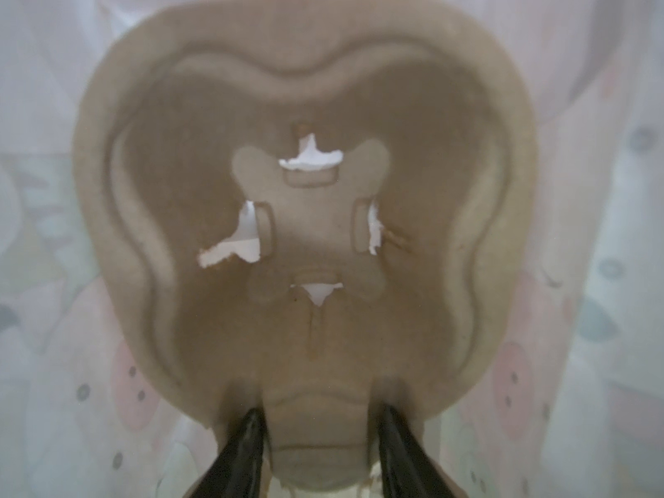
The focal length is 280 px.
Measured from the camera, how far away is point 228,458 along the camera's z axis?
6.7 centimetres

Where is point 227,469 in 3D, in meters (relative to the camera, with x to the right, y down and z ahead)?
(-0.025, 0.050, 0.064)

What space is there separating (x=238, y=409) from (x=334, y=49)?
0.338 ft

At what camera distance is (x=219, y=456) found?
2.68 inches

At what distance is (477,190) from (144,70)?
8.7 centimetres

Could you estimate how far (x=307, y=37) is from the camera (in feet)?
0.21

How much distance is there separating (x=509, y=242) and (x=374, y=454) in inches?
2.86

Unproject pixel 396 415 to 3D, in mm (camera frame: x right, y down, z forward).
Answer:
(20, 49, 86)

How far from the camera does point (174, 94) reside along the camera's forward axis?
71 mm

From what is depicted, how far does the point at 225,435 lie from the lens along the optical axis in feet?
0.31

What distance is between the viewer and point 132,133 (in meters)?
0.07

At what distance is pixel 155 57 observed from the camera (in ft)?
0.22

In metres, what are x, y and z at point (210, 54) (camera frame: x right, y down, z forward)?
(-0.029, -0.043, 0.067)

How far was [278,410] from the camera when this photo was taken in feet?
0.26

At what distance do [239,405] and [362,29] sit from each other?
10.8cm

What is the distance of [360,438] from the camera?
0.274ft
